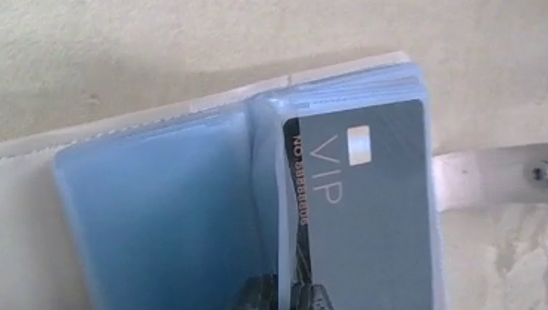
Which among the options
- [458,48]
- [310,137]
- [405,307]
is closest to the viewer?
[310,137]

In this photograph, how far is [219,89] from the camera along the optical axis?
0.189 m

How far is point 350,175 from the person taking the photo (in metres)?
0.182

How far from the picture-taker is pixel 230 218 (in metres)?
0.151

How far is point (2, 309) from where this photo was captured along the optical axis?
0.501 feet

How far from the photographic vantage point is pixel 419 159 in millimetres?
197

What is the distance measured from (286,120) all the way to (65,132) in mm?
56

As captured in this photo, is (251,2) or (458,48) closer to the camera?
(251,2)

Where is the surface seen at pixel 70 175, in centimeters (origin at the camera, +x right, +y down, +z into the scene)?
(-4.1, 0.4, 13.3)

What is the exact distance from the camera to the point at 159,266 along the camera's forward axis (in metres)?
0.144

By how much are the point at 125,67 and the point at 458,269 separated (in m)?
0.155

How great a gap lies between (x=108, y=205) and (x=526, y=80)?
0.692 ft

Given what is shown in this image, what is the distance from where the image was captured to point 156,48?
0.178 m

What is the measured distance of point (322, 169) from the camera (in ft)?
0.579

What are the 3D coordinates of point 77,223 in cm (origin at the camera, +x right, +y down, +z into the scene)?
(-4.0, 1.4, 13.4)

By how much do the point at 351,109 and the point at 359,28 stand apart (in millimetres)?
49

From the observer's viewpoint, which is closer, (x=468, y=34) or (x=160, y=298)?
(x=160, y=298)

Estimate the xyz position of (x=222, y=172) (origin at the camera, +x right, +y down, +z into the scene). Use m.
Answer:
(-0.012, 0.004, 0.151)

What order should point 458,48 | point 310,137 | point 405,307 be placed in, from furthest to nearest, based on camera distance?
point 458,48 > point 405,307 > point 310,137

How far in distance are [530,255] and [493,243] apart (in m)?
0.030

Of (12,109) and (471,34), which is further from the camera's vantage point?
(471,34)

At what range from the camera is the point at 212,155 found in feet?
0.489

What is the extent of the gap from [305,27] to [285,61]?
1.4 cm
